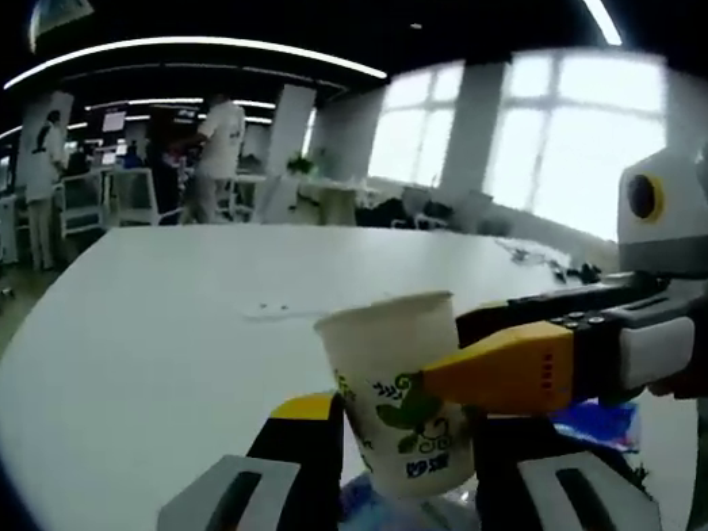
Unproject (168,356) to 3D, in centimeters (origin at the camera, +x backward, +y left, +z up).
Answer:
(-27.8, 22.5, -10.3)

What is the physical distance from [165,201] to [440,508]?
7.648 ft

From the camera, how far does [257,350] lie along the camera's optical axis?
0.328 metres

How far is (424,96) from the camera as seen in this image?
11.156 ft

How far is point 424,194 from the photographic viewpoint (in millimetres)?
2876

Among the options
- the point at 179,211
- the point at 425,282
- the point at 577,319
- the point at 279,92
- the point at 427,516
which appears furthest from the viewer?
the point at 279,92

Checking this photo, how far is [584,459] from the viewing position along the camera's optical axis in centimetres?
4.3

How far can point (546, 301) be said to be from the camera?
116mm

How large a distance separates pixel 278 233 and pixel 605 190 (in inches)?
92.46

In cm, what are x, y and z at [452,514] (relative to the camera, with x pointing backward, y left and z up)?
(-13.7, -6.0, -17.5)

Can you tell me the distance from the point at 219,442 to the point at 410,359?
8.21 inches

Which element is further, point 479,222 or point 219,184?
point 219,184

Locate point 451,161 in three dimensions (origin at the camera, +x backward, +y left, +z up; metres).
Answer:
(-3.052, -1.098, 1.216)

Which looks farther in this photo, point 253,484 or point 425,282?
point 425,282

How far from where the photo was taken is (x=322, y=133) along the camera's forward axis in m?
6.283

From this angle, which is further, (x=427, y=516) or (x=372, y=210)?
(x=372, y=210)

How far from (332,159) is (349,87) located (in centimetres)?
157.1

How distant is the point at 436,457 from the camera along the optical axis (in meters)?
0.088

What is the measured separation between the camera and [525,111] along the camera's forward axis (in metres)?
2.123

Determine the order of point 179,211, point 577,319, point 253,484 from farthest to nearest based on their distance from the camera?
point 179,211
point 577,319
point 253,484

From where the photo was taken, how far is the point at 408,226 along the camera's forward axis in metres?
2.568

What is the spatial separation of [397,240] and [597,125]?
7.115 feet

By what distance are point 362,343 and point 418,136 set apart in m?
3.957
